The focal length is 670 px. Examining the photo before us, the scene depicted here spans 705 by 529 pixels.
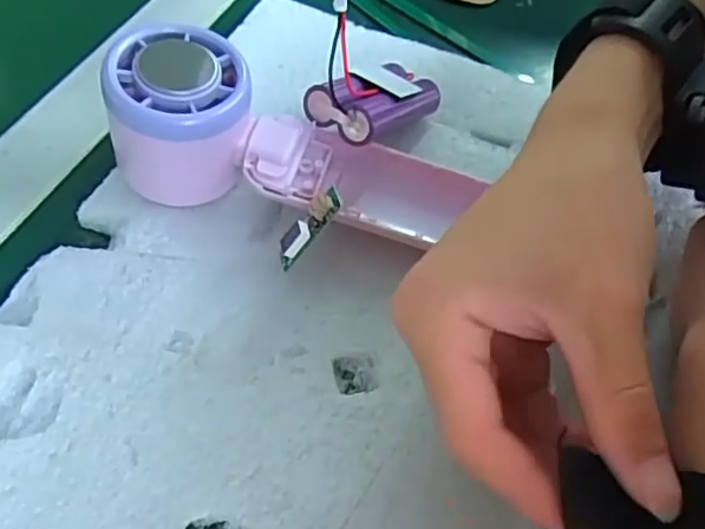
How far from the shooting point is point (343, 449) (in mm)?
241

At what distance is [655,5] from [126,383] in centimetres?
23.5

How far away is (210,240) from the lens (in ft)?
0.938

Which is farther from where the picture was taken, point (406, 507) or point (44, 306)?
point (44, 306)

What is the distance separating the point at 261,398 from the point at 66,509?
0.072 meters

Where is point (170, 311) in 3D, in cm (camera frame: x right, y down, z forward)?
(-7.1, 1.8, 26.5)

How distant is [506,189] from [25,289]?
0.189m

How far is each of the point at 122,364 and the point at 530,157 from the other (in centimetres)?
16.4

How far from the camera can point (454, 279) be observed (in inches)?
7.23

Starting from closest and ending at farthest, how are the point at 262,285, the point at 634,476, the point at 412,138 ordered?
the point at 634,476 → the point at 262,285 → the point at 412,138

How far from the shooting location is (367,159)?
0.982 feet

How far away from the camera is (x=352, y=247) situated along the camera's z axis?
284 mm

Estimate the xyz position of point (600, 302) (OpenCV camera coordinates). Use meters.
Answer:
(0.066, 0.010, 0.178)

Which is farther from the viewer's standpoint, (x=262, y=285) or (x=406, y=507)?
(x=262, y=285)

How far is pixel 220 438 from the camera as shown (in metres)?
0.239

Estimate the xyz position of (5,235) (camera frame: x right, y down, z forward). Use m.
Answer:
(-0.149, -0.012, 0.294)

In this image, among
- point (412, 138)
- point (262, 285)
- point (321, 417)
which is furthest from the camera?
point (412, 138)

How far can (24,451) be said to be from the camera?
23.2 cm

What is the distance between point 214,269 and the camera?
0.913 feet

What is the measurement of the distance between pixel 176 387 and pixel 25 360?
0.183ft

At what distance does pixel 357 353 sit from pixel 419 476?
2.13 inches

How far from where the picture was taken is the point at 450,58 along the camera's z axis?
36.1cm

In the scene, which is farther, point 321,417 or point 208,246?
point 208,246
